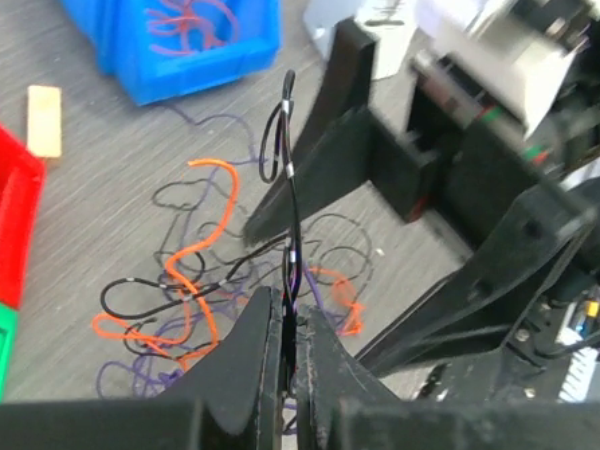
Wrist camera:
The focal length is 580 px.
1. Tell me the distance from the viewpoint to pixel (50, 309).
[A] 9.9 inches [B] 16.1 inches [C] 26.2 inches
[B] 16.1 inches
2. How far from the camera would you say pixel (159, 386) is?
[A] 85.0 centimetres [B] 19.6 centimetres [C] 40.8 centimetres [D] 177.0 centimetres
[C] 40.8 centimetres
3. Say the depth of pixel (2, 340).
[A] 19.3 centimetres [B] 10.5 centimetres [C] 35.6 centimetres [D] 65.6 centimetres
[C] 35.6 centimetres
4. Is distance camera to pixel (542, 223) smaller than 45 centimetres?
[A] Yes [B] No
[A] Yes
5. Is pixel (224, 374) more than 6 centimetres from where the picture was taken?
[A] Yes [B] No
[A] Yes
